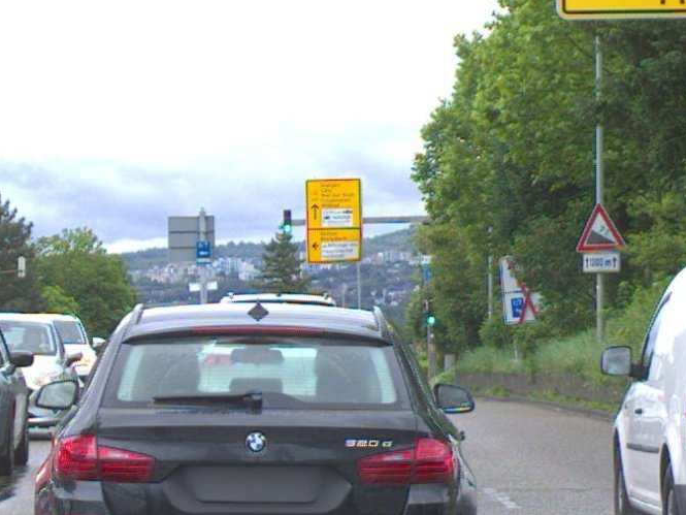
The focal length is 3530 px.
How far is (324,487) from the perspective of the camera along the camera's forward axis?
13.6 meters

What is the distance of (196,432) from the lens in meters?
13.5

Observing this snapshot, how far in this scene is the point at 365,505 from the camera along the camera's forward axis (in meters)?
13.6

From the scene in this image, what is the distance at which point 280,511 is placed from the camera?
1364cm
